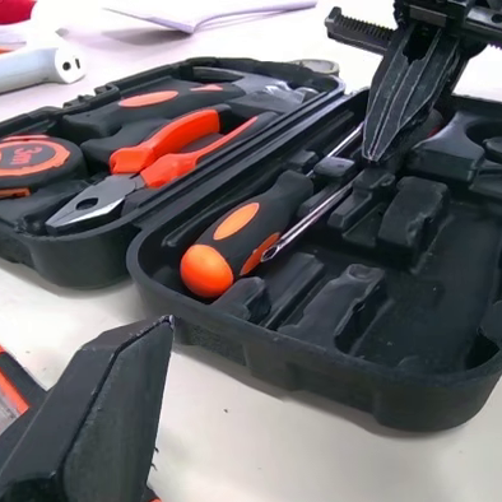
The handle at <229, 249> appears at a camera distance of 19 cm.
Width-wise, the handle at <229, 249> comes in at 2 cm.
